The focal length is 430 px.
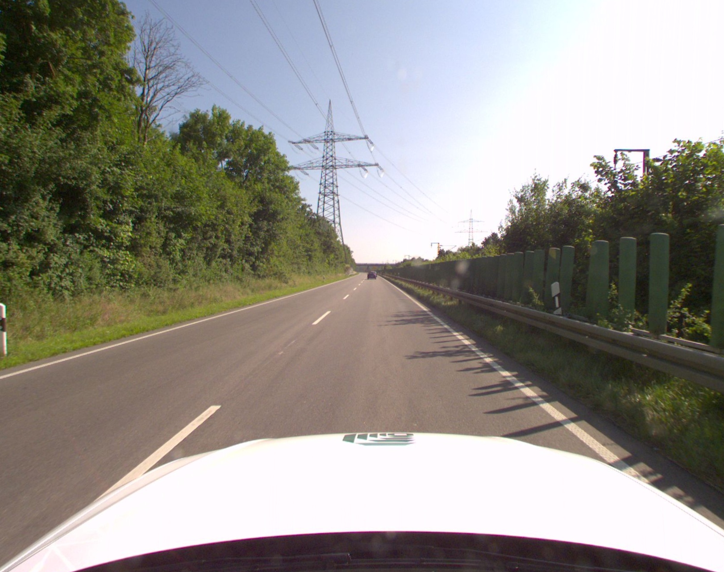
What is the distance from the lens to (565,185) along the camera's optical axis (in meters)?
15.1

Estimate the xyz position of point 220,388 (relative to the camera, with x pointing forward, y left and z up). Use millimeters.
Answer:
(5864, 1871, -1337)

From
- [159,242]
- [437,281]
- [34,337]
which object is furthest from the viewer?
[437,281]

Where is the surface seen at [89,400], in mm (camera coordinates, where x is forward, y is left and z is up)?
(5483, 3343, -1381)

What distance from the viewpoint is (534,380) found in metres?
5.89

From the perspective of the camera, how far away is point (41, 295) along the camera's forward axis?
12.7 m

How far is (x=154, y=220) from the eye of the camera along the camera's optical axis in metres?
18.8

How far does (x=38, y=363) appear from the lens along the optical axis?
7797 mm

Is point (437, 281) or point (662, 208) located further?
point (437, 281)

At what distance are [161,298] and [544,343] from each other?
53.3 ft

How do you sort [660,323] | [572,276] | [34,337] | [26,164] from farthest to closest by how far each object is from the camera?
[26,164] → [34,337] → [572,276] → [660,323]

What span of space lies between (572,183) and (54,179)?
55.8ft

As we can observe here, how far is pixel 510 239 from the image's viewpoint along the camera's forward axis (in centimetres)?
1733

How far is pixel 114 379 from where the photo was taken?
21.0 ft

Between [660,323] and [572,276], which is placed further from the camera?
[572,276]

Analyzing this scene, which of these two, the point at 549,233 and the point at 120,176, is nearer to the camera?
the point at 549,233

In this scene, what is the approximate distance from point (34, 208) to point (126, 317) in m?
4.07

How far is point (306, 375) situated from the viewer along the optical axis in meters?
6.46

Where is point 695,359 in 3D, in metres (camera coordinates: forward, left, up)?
(3.98, -3.11, -0.67)

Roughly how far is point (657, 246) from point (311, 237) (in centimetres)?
6010

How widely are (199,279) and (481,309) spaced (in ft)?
53.3

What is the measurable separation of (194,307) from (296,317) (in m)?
6.95

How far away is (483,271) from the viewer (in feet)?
45.2
